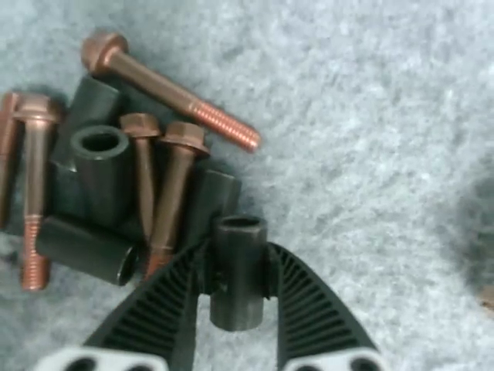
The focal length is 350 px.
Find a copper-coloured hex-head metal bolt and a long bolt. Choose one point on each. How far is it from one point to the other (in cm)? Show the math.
Copper-coloured hex-head metal bolt: at (103, 54), depth ≈ 12.5 cm
Long bolt: at (40, 112), depth ≈ 12.7 cm
Gap across the image ≈ 3.1 cm
Depth gap = 12.7 - 12.5 = 0.2 cm
Total distance = sqrt(gap across the image^2 + depth gap^2) = sqrt(3.1^2 + 0.2^2) = 3.1 cm
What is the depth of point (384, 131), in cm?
13.8
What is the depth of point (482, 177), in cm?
13.6
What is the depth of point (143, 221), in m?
0.127
